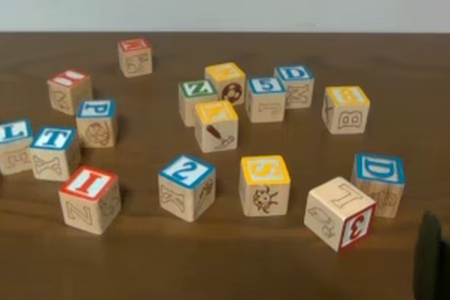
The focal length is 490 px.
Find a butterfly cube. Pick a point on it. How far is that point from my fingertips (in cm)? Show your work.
Where the fingertips would meet: pixel (167, 289), depth ~ 9.5 cm
Butterfly cube: pixel (188, 175), depth ~ 32.9 cm
Ahead = object depth - fingertip depth = 32.9 - 9.5 = 23.4 cm
Right of the fingertips ~ 1.4 cm
Down from the fingertips ~ 0.8 cm
Total distance = sqrt(ahead**2 + right**2 + down**2) = sqrt(23.4**2 + 1.4**2 + 0.8**2) = 23.5 cm
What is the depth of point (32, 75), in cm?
52.9
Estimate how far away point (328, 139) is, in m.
0.408
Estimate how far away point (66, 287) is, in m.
0.292
